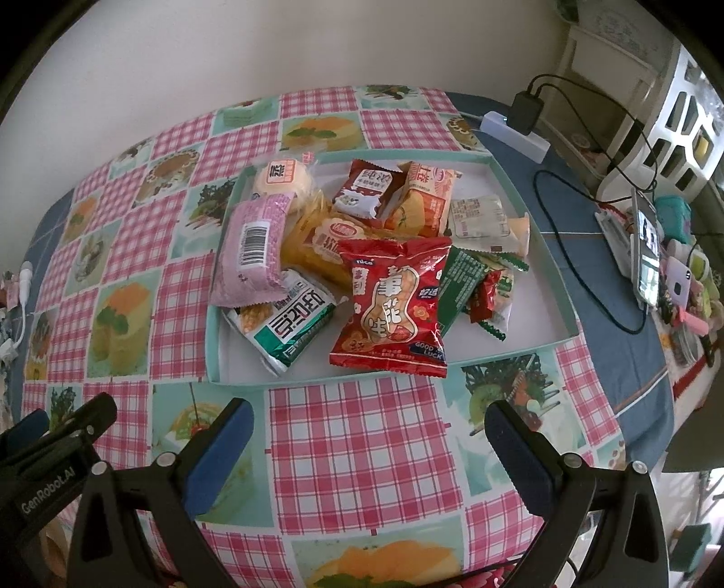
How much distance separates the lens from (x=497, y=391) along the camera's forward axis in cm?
19.5

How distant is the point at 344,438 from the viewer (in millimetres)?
178

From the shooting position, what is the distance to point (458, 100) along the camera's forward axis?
38.8 cm

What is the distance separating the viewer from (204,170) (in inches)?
11.66

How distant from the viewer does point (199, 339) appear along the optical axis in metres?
0.207

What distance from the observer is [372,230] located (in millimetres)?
203

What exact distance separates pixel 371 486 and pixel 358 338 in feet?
0.323

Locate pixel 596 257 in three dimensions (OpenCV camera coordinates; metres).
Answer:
(0.290, -0.077, 0.256)

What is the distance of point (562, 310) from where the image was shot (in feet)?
0.670

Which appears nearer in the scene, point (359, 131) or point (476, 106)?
point (359, 131)

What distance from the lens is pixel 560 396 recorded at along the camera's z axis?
18.9 cm

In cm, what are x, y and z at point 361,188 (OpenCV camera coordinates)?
(-0.5, -11.9, 23.7)

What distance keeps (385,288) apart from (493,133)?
388 mm

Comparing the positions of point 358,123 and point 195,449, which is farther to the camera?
point 358,123

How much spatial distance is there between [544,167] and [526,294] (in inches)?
10.57

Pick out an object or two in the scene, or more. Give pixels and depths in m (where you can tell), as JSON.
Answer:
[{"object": "red peanut bag", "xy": [391, 307], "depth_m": 0.153}, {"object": "pink barcoded packet", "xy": [252, 249], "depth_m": 0.173}, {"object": "stand", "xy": [624, 239]}, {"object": "green-and-white packet", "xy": [290, 325], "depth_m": 0.182}, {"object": "shallow pale-green tray", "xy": [550, 267], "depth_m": 0.215}]

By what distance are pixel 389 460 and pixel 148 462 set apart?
203mm

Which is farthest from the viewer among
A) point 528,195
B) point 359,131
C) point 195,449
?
point 359,131
